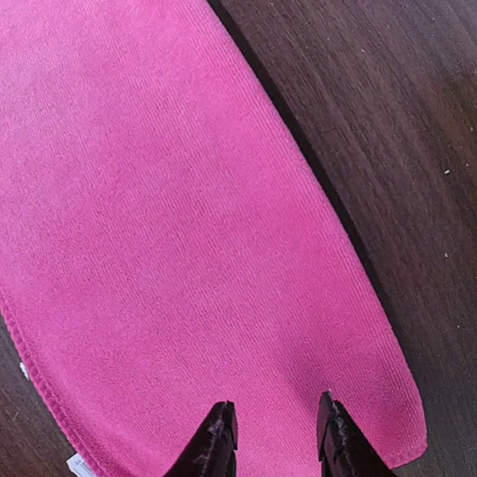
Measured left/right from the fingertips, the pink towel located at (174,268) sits 4.1 centimeters left.
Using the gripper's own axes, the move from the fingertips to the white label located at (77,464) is 9.7 centimeters left, 6.2 centimeters down and 0.1 centimeters forward.
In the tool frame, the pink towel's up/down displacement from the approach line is 2.4 centimeters up.
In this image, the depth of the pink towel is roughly 12.8 centimeters.
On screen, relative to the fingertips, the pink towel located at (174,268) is higher.
